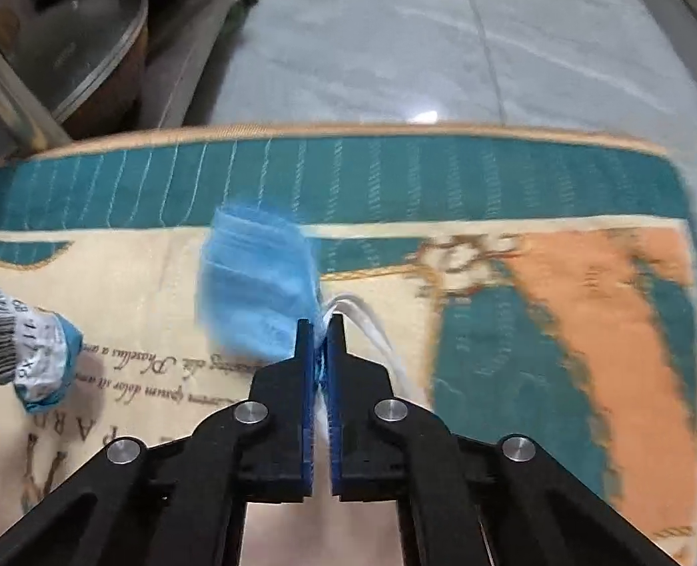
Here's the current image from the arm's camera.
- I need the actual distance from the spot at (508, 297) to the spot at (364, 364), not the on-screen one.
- 9 centimetres
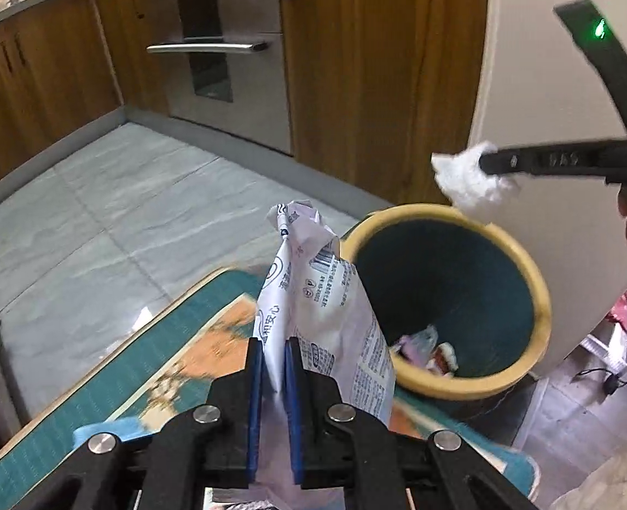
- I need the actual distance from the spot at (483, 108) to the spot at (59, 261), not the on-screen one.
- 100 centimetres
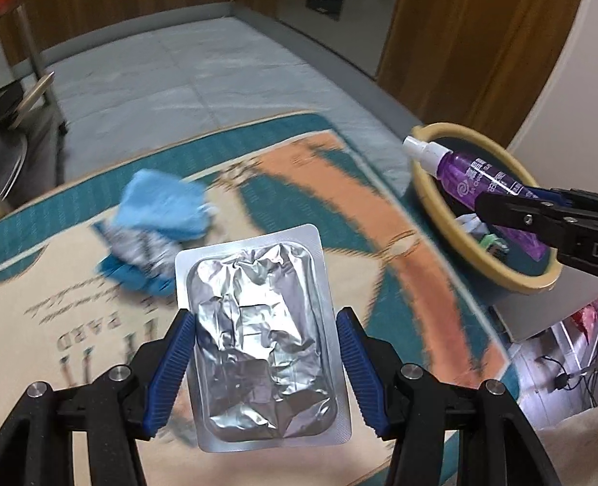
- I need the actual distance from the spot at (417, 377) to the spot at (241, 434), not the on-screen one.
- 7 centimetres
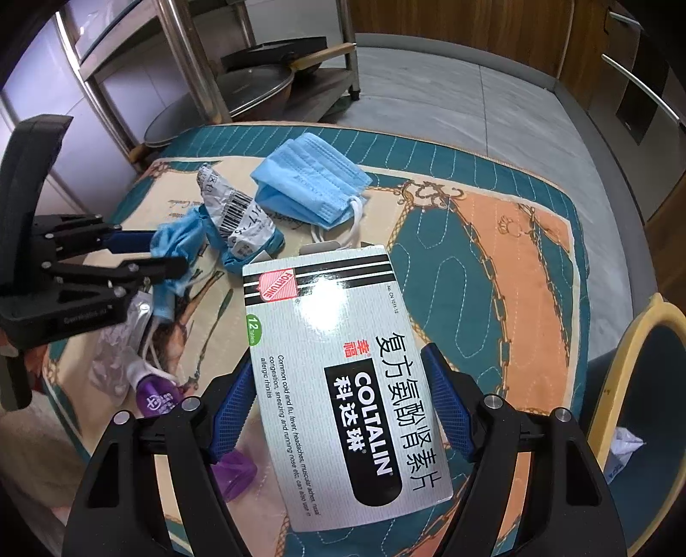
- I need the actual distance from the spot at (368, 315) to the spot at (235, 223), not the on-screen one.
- 11 centimetres
